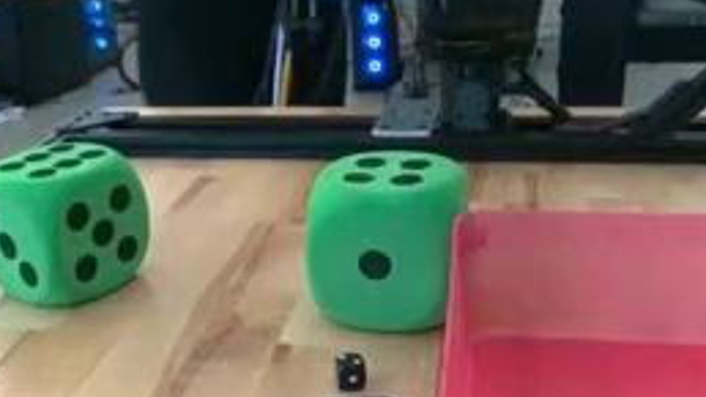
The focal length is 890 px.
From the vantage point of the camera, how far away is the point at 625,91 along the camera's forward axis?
1074mm

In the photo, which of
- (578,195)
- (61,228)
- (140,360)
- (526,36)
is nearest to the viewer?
(140,360)

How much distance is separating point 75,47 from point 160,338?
4592 millimetres

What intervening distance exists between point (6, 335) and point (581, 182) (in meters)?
0.436

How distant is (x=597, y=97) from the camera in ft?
3.507

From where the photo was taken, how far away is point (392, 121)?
0.792 m

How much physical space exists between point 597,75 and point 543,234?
65.8 centimetres

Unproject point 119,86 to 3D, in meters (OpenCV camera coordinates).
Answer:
(-1.282, -0.607, 4.817)

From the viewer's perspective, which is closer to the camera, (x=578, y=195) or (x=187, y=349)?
(x=187, y=349)

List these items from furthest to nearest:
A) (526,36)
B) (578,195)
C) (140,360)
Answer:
(526,36) → (578,195) → (140,360)

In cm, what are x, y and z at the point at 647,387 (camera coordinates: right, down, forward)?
(13.7, 8.9, 42.1)

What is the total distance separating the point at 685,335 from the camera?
0.456 metres

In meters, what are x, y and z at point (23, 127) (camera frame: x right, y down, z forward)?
(-1.541, -0.331, 4.061)

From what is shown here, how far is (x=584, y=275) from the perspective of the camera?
1.491ft

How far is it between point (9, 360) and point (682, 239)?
13.69 inches

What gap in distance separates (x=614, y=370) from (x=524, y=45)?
1.181 feet

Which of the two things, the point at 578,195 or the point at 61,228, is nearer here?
the point at 61,228

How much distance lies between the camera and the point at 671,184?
68.5 cm

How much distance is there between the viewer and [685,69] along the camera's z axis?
1076mm

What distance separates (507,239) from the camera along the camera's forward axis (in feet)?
1.491

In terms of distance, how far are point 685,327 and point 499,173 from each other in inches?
11.33

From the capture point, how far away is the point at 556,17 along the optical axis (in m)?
1.053

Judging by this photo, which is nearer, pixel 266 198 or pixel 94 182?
pixel 94 182
